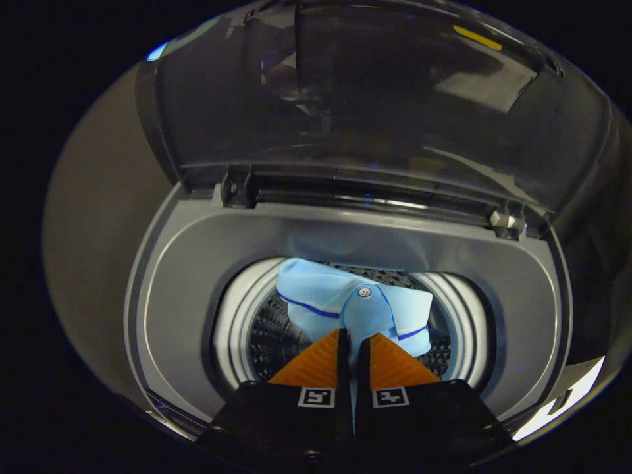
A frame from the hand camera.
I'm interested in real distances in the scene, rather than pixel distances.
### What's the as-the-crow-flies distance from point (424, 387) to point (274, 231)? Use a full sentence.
The vector from point (424, 387) to point (274, 231) has a length of 16.1 cm.

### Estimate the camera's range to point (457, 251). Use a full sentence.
The estimated depth of point (457, 251) from the camera is 16.0 cm.

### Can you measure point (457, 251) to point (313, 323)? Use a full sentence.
Between point (457, 251) and point (313, 323), the distance is 14.4 cm.

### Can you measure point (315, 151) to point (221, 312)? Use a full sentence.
The distance of point (315, 151) from point (221, 312) is about 19.7 cm.

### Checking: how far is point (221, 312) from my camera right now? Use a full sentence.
Point (221, 312) is at a depth of 20.2 cm.

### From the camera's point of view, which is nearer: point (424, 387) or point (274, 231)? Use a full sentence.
Out of point (424, 387) and point (274, 231), closest to the camera is point (424, 387).

